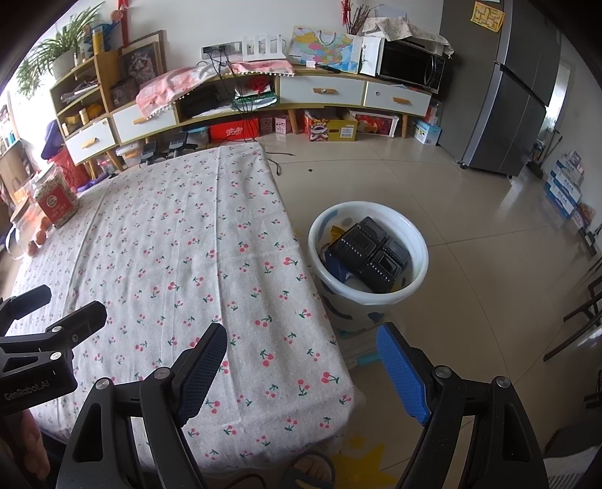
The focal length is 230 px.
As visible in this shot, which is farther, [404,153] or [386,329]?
[404,153]

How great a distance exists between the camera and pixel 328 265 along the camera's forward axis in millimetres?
344

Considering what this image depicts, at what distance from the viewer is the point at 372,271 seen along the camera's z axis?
31.6 centimetres

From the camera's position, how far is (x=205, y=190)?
371 mm

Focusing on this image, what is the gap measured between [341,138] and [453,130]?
79.7 centimetres

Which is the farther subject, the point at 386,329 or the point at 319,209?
the point at 319,209

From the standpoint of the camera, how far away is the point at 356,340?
424 millimetres

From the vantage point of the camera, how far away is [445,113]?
1090 millimetres

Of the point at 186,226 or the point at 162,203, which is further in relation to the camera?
the point at 162,203

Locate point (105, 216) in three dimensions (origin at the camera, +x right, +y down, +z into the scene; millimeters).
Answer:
(-402, -100, 338)

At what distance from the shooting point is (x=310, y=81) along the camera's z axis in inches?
35.60

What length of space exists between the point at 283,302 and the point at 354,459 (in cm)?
43.3

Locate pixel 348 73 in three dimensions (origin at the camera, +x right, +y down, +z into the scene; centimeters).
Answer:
(25.2, -104.9, 93.4)

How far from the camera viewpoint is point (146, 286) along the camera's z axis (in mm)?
259

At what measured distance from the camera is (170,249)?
0.970 ft

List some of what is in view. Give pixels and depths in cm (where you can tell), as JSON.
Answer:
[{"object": "white bin", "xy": [376, 300], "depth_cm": 27.9}, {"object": "grey fridge", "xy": [508, 105]}]

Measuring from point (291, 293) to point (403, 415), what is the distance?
44.6cm

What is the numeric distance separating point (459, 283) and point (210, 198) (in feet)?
2.517
